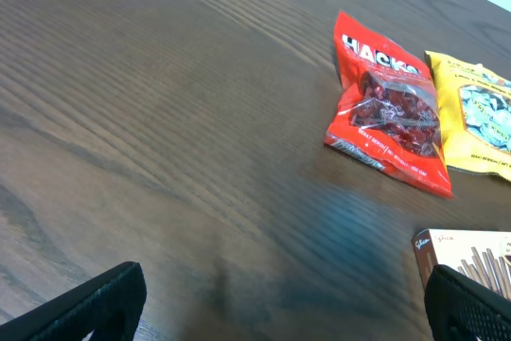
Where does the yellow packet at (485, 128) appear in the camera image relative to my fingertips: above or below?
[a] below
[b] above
b
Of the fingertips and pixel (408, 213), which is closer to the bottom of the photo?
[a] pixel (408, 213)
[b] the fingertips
b
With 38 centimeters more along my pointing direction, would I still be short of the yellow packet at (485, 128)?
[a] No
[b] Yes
a
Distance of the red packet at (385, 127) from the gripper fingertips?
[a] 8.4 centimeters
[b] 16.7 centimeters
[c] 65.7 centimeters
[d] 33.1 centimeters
b
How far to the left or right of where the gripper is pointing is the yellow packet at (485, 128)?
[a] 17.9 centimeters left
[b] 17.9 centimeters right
b
